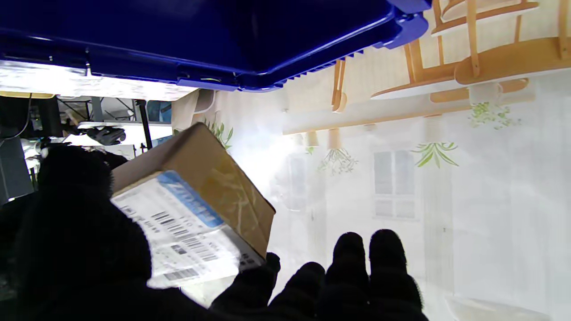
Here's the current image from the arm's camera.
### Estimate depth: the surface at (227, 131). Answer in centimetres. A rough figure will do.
It's 73 cm away.

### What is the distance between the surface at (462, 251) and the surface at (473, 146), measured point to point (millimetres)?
It comes to 200 mm.

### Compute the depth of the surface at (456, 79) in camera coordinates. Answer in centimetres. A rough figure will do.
Roughly 47 cm.

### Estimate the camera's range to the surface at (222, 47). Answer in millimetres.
The camera is 255 mm from the surface at (222, 47).

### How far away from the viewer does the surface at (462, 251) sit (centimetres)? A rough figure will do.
Roughly 46 cm.

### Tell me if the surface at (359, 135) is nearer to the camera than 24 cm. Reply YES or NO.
NO.

